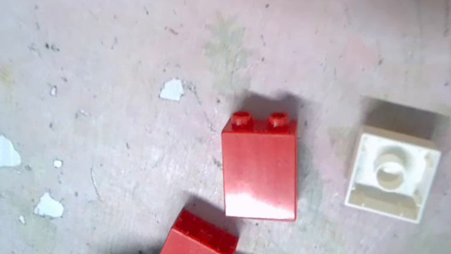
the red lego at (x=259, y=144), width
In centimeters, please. I'd estimate 3.2 centimeters.
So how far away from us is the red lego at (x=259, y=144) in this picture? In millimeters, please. Approximately 169 millimeters.
